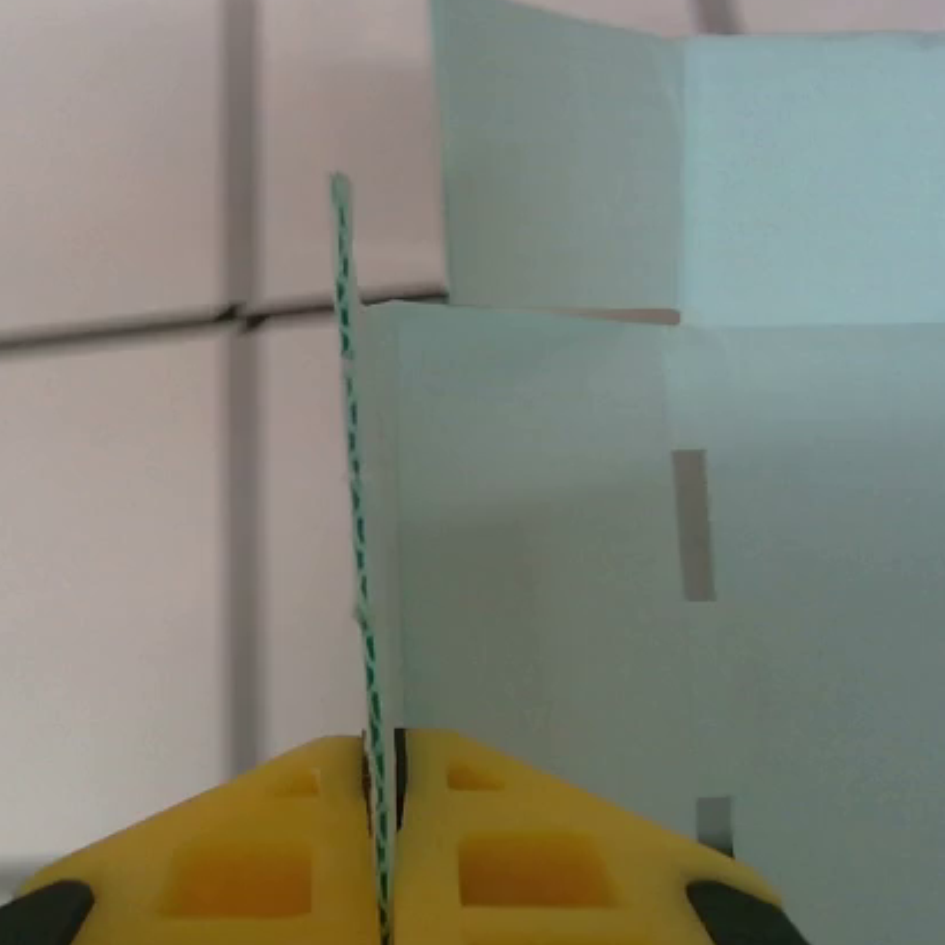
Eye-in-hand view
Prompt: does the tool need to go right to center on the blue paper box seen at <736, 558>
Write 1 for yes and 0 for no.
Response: 1

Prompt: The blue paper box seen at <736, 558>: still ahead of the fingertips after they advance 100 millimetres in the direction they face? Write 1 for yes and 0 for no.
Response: 0

